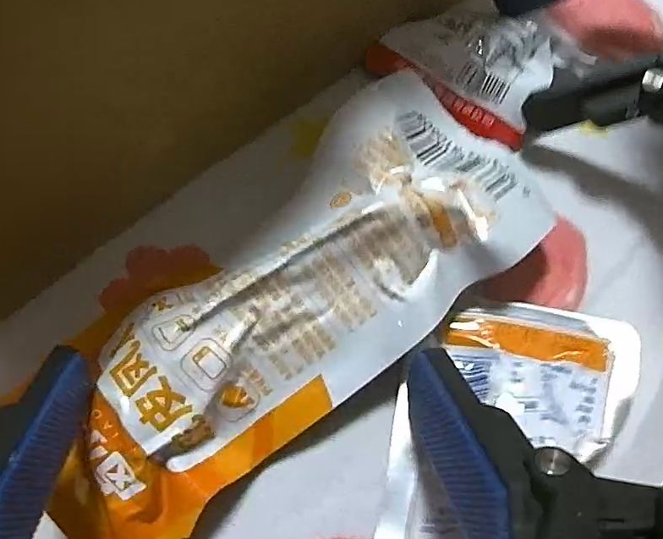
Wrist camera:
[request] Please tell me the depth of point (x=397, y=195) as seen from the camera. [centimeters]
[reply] About 13.7 cm.
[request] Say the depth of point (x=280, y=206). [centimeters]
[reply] About 16.6 cm.
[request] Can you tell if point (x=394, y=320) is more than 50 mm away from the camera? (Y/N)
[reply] Y.
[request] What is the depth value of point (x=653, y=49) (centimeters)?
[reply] About 22.3 cm.
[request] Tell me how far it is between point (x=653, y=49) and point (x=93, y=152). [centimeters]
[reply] About 27.3 cm.
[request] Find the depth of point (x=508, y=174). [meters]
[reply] About 0.151 m.
